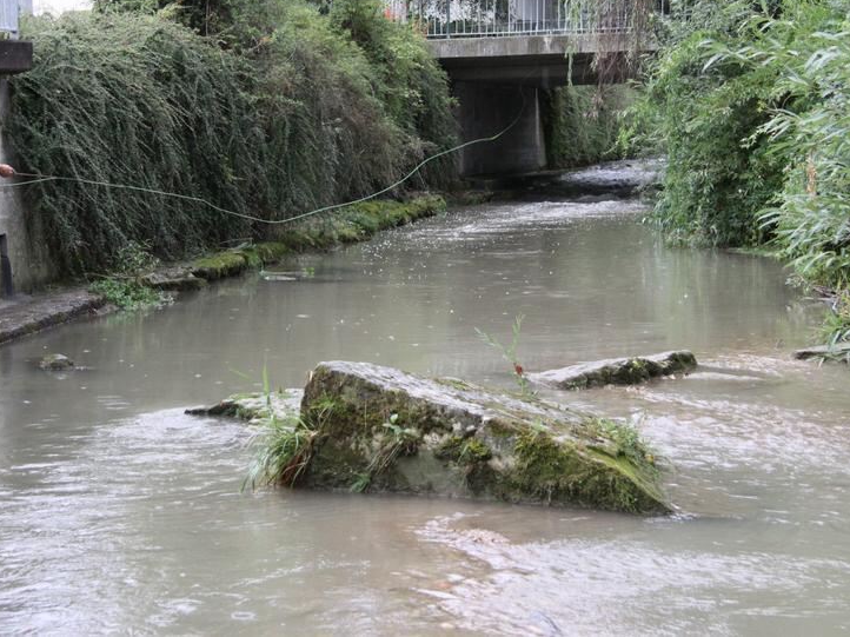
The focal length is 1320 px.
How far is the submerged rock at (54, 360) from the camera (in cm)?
1055.5
